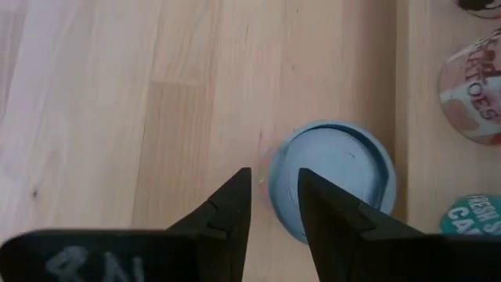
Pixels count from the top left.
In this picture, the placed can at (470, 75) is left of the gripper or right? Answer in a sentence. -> For the placed can at (470, 75), it's right.
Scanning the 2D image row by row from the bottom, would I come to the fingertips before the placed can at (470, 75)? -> Yes.
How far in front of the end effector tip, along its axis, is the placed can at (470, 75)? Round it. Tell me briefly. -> About 4 centimeters along the axis.
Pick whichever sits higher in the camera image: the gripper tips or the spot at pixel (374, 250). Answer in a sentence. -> The gripper tips are higher in the camera image.
